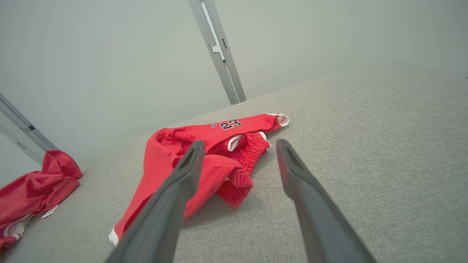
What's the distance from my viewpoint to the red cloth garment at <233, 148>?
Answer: approx. 26.8 centimetres
